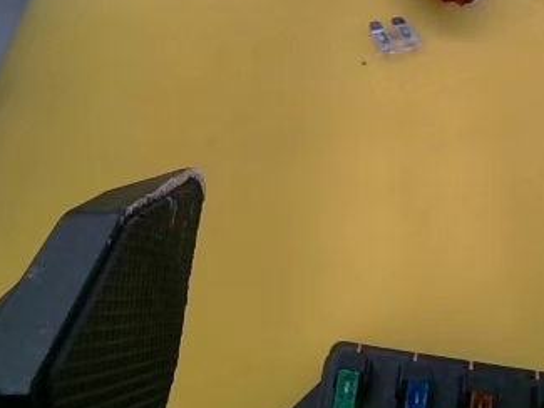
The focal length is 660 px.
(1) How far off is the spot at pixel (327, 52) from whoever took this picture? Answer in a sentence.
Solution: Its depth is about 25.3 centimeters.
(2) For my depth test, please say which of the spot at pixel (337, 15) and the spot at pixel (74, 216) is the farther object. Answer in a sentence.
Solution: The spot at pixel (337, 15) is more distant.
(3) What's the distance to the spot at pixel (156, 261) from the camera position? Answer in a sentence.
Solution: The spot at pixel (156, 261) sits about 8.6 centimeters away.
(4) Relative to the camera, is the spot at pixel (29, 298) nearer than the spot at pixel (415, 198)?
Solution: Yes.
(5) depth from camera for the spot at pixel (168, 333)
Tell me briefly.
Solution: Around 9.1 centimeters.
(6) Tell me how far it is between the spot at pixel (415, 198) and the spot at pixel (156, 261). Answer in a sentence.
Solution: They're about 14.4 centimeters apart.
